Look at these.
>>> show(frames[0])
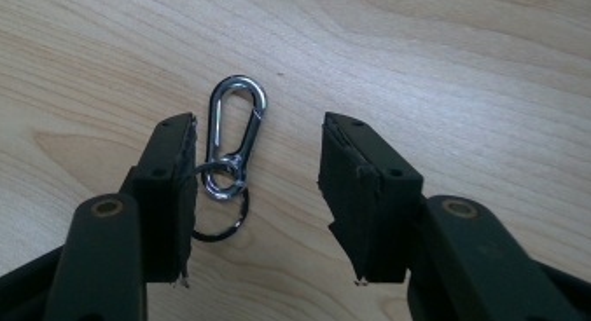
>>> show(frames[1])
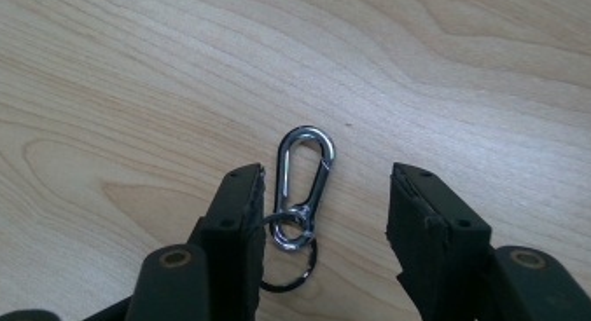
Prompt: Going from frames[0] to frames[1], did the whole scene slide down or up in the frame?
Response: down

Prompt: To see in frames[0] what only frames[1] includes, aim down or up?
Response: up

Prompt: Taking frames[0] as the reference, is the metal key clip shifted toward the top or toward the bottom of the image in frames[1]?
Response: toward the bottom

